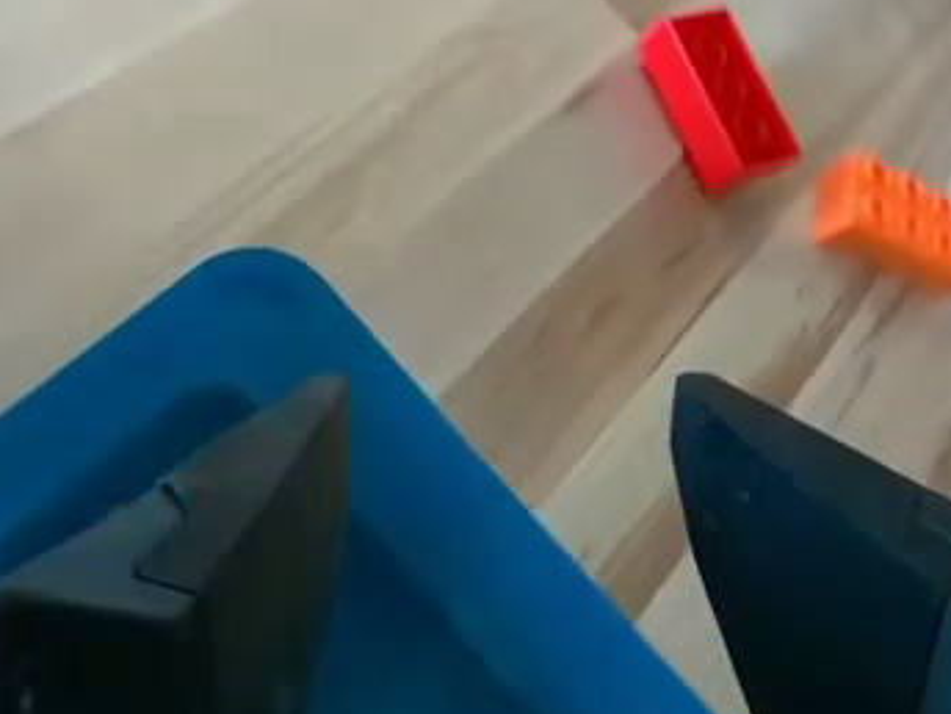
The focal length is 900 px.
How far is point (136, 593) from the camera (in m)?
0.058
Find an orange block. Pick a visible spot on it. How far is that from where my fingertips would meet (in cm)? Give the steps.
Where the fingertips would meet: pixel (528, 420), depth ≈ 11.0 cm
Orange block: pixel (891, 222), depth ≈ 32.8 cm
Ahead = object depth - fingertip depth = 32.8 - 11.0 = 21.8 cm
Right of the fingertips ≈ 15.4 cm
Down from the fingertips ≈ -3.4 cm
Total distance = √(ahead² + right² + down²) = √(21.8² + 15.4² + (-3.4)²) = 26.9 cm
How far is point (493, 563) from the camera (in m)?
0.219
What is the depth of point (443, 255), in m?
0.278
